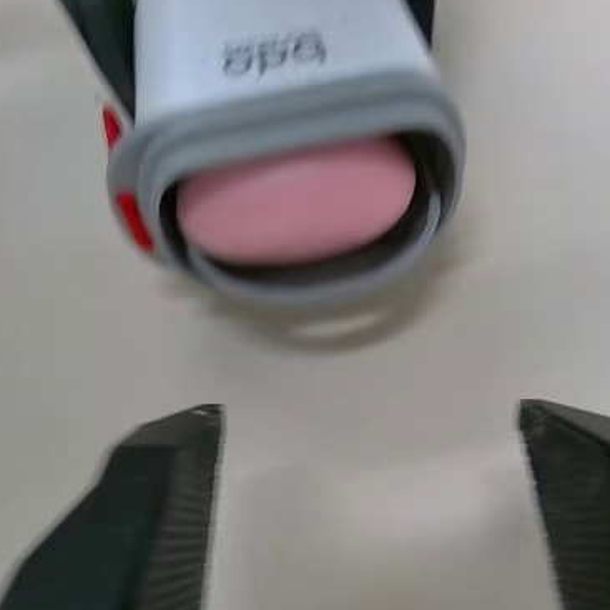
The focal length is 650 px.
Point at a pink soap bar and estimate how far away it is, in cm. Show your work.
Position in the image: (316, 203)
Edges: (184, 231), (415, 184)
Apparent size = sqrt((415 - 184)**2 + (231 - 184)**2) = 236 px
Physical size ~ 4.5 cm
Distance = focal length * physical size / apparent size = 650 * 4.5 / 236 = 12.4 cm
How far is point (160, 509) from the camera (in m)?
0.071
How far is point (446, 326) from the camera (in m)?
0.154
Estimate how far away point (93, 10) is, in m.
0.133
